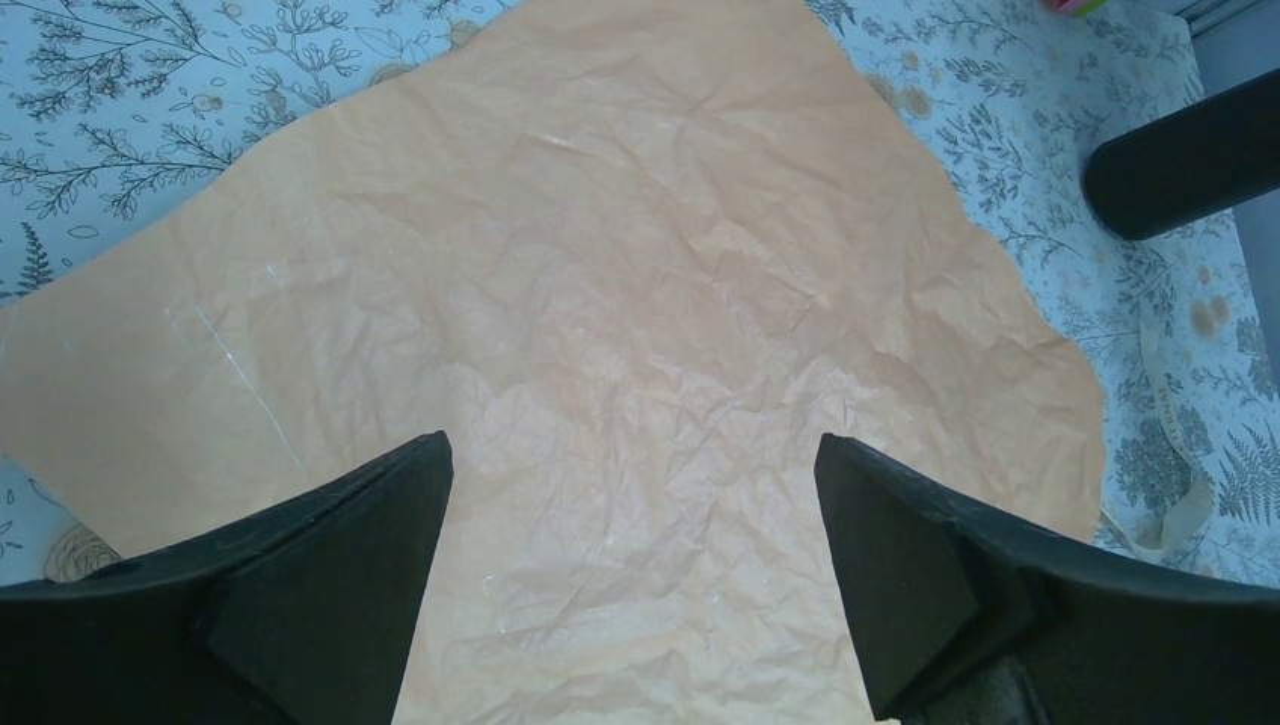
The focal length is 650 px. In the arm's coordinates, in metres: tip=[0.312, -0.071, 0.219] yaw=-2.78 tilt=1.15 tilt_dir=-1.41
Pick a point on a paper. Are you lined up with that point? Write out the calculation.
Paper: pixel (606, 252)
Going straight down, the gripper lands at: (480, 489)
Error right in the picture ≈ 0.064 m
Error up in the picture ≈ 0.138 m
Picture right, in the arm's axes = (cos(yaw), sin(yaw)) = (cos(-2.78), sin(-2.78)) = (-0.935, -0.354)
Picture up, in the arm's axes = (-sin(yaw), cos(yaw)) = (0.354, -0.935)
Move = error right × picture right + error up × picture up = 0.064 × (-0.935, -0.354) + 0.138 × (0.354, -0.935) = (-0.011, -0.152) m
Target = tip + move = (0.312, -0.071) + (-0.011, -0.152) = (0.301, -0.223) m
Distance to move = √((-0.011)² + (-0.152)²) = 0.152 m
Lined up (within 0.02 m)? 0.152 ≥ 0.02, so no
